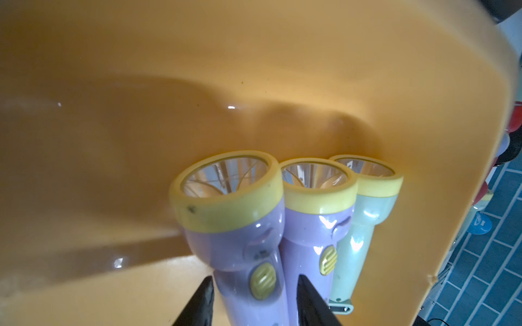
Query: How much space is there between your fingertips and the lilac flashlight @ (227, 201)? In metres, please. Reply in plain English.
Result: The gap between the jaw tips and the lilac flashlight @ (227, 201) is about 0.056 metres.
